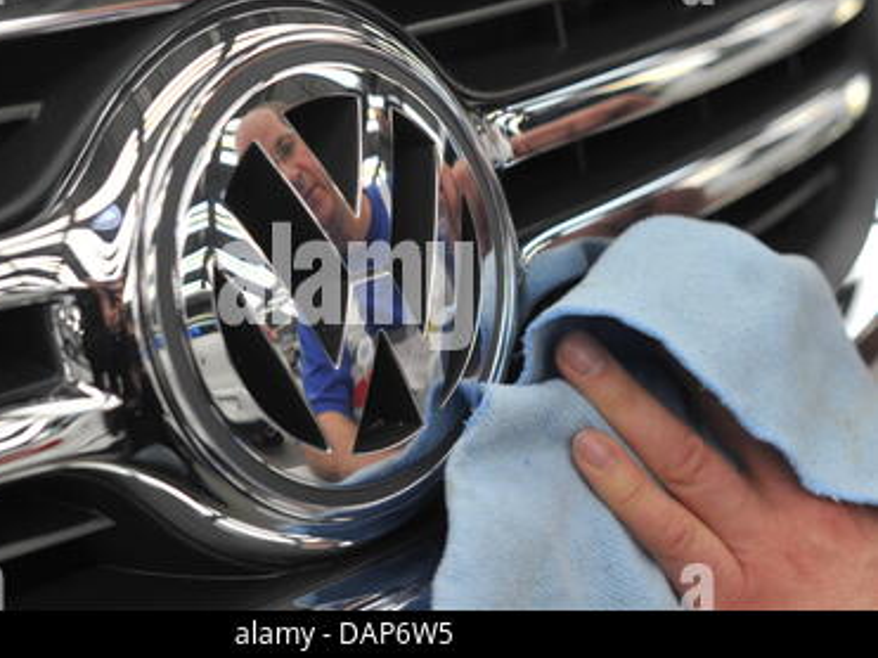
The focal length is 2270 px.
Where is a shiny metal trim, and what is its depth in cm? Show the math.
Position in the image: (725, 166)
Endpoints: (524, 261), (869, 100)
Size in pixels = √((869 − 524)² + (261 − 100)²) = 381 px
Real size ≈ 13.8 cm
Depth = focal length × real size ÷ size in pixels = 2270 × 13.8 ÷ 381 = 82.2 cm
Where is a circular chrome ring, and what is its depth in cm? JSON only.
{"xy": [337, 195], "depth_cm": 63.5}
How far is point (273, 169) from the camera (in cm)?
62.9
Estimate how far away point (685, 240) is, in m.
0.716
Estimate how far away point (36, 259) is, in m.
0.607
